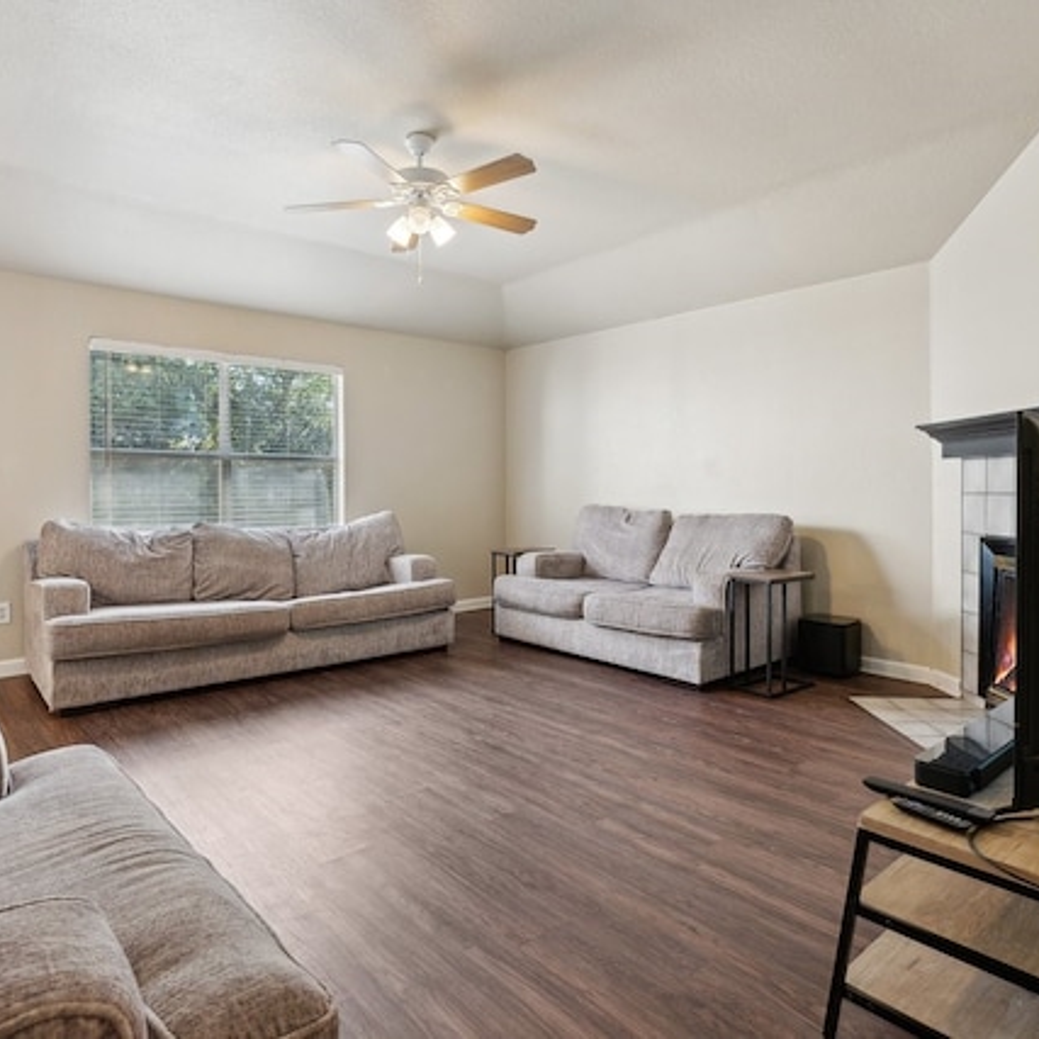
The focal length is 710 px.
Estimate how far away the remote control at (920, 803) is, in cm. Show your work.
Edges: (862, 782), (993, 820)
Physical size across the view ≈ 24.6 cm
Size in the image = √((993 − 862)² + (820 − 782)²) = 136 px
Depth = focal length × physical size ÷ size in the image = 710 × 24.6 ÷ 136 = 128.4 cm
